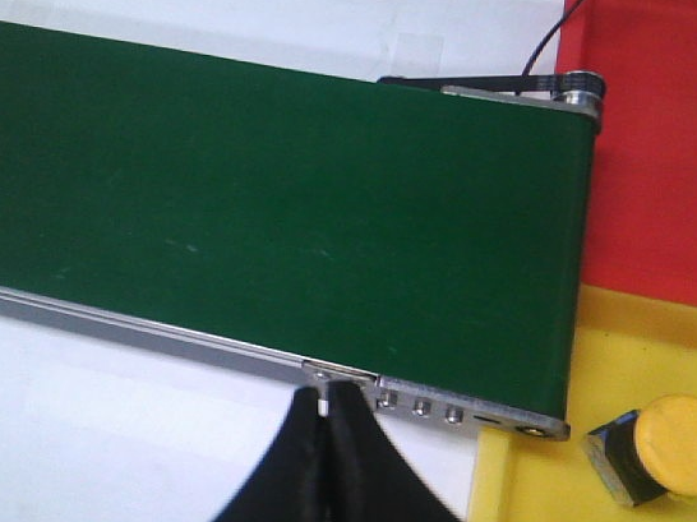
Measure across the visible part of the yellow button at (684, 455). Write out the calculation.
True span ≈ 3.7 cm
Opposite edges: (684, 396), (684, 494)
Apparent span = 494 − 396 = 98 px
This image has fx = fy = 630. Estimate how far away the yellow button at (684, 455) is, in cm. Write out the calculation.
Depth = focal length × true span ÷ apparent span = 630 × 3.7 ÷ 98 = 23.8 cm
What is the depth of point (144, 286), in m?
0.291
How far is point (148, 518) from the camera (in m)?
0.318
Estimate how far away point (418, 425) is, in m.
0.327
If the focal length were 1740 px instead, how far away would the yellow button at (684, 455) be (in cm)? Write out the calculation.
Depth = focal length × true span ÷ apparent span = 1740 × 3.7 ÷ 98 = 65.7 cm
